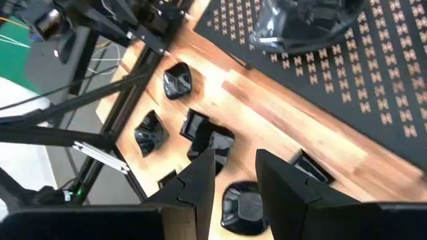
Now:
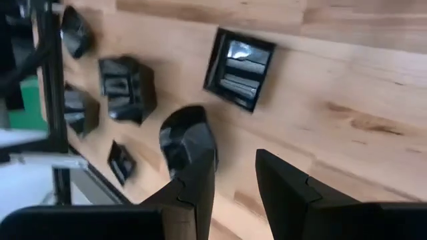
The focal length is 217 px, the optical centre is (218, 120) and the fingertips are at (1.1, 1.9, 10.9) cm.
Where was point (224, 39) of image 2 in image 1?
[301, 155]
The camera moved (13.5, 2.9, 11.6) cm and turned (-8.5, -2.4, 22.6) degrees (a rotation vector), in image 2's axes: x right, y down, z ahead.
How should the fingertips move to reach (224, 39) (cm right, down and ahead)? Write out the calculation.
Match in image 1: (301, 155)
Lens distortion: small
Corrected for the turn = (301, 155) rotated by (8.5, 2.4, -22.6) degrees = (312, 87)
Disparity in x = 312 - 224 = 88 px
Pixels from centre = 312 - 218 = 94 px
Depth = (focal length × move right - pixels from centre × move ahead) / disparity = (217 × 13.5 - 94 × 11.6) / 88 = (2929.5 - 1090.4) / 88 = 1839.1 / 88 = 20.9 cm
Right of the camera = (x - centre x) × depth / focal length = (224 - 218) × 20.9 / 217 = 0.6 cm
Down from the camera = (y - centre y) × depth / focal length = (39 - 120) × 20.9 / 217 = -7.8 cm
From the fingertips = (right, down, depth) - fingertips = (0.6, -7.8, 20.9) - (1.1, 1.9, 10.9) = (-0.5, -9.7, 10.0) cm
Between the fingers? no
